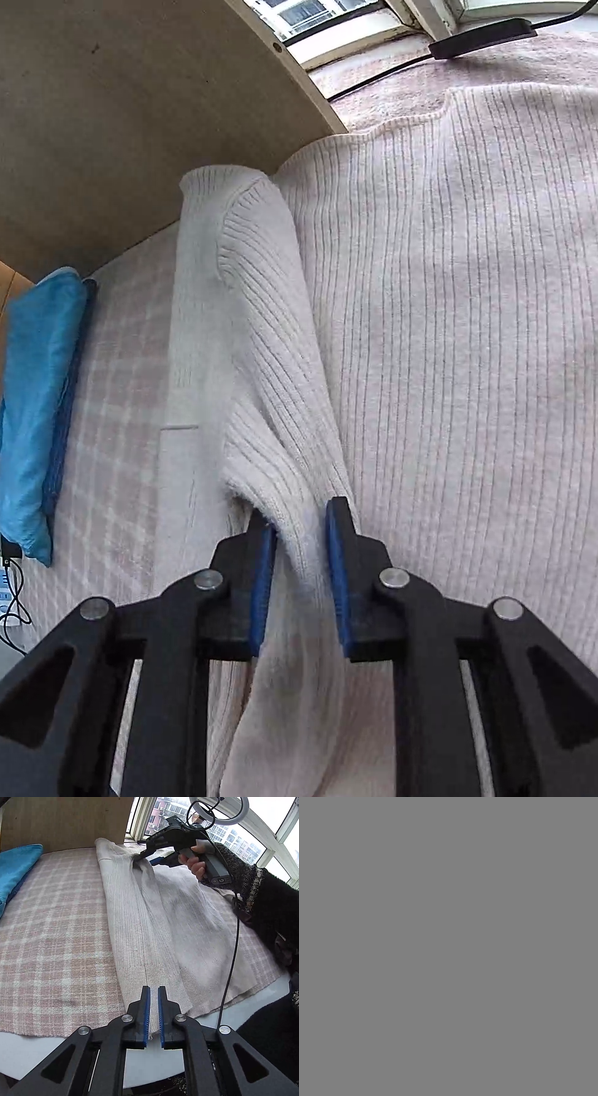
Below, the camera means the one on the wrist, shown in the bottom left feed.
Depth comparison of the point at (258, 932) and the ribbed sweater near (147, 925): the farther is the point at (258, 932).
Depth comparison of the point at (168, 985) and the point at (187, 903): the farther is the point at (187, 903).
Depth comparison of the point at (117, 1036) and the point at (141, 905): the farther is the point at (141, 905).
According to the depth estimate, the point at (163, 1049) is 15 cm from the camera.
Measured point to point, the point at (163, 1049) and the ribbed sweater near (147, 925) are 18 cm apart.
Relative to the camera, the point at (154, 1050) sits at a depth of 15 cm.
